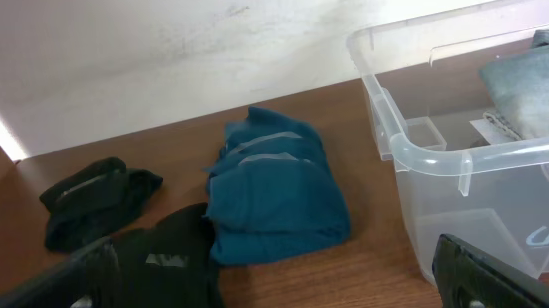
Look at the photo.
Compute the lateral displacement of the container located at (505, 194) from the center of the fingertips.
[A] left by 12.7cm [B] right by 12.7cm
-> B
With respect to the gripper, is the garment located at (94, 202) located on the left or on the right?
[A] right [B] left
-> B
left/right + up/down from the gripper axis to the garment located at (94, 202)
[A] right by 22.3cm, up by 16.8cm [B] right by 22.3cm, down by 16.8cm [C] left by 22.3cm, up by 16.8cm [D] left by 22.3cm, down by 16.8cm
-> D
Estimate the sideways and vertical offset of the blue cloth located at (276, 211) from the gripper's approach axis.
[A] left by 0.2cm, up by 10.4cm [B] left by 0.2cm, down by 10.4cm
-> B
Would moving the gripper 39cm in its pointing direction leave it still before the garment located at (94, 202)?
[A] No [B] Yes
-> A
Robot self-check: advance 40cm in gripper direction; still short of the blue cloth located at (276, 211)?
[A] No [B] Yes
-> A
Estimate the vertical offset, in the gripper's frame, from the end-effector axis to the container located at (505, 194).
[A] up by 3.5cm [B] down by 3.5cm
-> B
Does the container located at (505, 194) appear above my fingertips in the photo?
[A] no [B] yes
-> B
